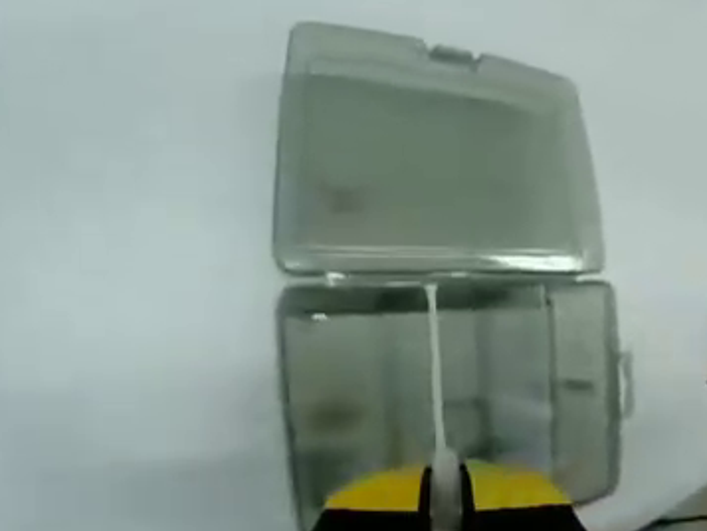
- the spot at pixel (597, 155)/the spot at pixel (266, 177) farther from lens: The spot at pixel (597, 155)
- estimated depth of the spot at pixel (446, 248): 19 cm
- the spot at pixel (523, 165) distance to camera: 20 cm
- distance the spot at pixel (597, 155) to the spot at pixel (446, 248): 16 cm
